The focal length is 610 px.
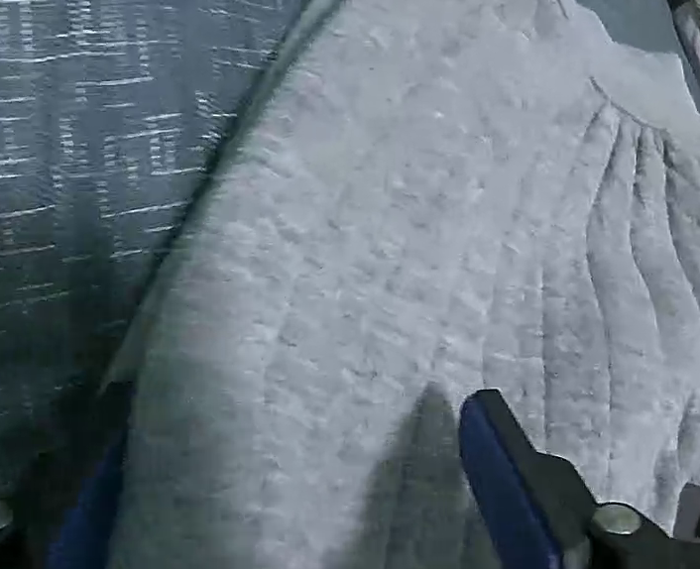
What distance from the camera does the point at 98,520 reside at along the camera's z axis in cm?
8.3

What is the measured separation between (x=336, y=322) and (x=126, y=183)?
51 mm

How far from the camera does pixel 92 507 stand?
8.2 cm

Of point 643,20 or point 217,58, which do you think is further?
point 643,20

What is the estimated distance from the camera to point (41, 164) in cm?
10.2

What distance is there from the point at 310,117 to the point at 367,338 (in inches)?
1.94

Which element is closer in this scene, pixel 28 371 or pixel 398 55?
pixel 28 371

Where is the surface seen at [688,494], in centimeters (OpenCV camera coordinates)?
(11.7, 7.4, 17.7)

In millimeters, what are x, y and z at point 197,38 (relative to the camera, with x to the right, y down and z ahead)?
(-35, -57, 130)

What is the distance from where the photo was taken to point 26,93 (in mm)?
100

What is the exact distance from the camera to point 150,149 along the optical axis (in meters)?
0.119

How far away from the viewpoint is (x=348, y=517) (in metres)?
0.111

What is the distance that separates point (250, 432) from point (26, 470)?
0.140ft

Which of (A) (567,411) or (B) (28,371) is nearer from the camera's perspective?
(B) (28,371)

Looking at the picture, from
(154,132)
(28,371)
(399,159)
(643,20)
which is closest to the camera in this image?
(28,371)

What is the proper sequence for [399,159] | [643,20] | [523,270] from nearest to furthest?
[399,159] < [523,270] < [643,20]

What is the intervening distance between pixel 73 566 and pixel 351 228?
3.44 inches

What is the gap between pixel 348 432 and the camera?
11.6 centimetres

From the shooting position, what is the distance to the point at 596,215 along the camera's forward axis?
18.6cm

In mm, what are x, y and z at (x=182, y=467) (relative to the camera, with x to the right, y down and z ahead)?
(-27, 31, 95)

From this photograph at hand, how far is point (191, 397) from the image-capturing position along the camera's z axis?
0.324 ft

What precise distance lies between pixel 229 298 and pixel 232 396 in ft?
0.059

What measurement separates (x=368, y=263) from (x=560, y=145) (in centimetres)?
9.2
